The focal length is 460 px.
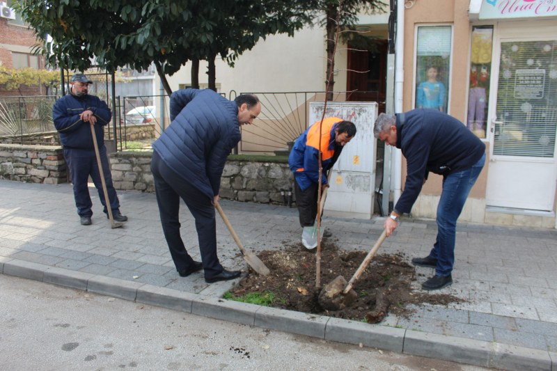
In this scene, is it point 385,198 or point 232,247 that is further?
point 385,198

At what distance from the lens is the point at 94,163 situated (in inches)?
251

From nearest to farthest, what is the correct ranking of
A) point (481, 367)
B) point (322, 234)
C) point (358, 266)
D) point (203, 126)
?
point (481, 367), point (203, 126), point (358, 266), point (322, 234)

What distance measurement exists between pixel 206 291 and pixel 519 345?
8.26ft

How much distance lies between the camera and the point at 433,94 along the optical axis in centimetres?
631

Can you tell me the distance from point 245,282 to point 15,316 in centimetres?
197

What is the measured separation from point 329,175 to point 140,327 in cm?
264

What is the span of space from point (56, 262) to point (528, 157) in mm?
5955

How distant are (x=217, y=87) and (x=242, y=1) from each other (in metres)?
6.09

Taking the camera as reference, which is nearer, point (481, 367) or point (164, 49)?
point (481, 367)

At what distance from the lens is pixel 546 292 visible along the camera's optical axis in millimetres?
4062

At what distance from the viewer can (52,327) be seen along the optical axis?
3707 millimetres

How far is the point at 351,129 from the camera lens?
4.59 meters

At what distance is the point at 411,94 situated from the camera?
637 centimetres

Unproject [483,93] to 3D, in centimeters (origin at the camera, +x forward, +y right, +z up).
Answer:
(616, 274, 123)

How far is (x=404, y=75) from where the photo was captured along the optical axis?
6.32 meters

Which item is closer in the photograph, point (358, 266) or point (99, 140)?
point (358, 266)

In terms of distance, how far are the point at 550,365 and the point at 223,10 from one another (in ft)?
16.9

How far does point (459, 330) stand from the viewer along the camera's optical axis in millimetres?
3439

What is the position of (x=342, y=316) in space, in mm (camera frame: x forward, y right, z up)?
(3709, 519, -1055)

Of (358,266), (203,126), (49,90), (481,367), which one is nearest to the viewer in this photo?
(481,367)

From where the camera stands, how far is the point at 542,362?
3.07 metres

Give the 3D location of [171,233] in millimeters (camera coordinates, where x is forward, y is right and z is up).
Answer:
(4367, -1014, -456)
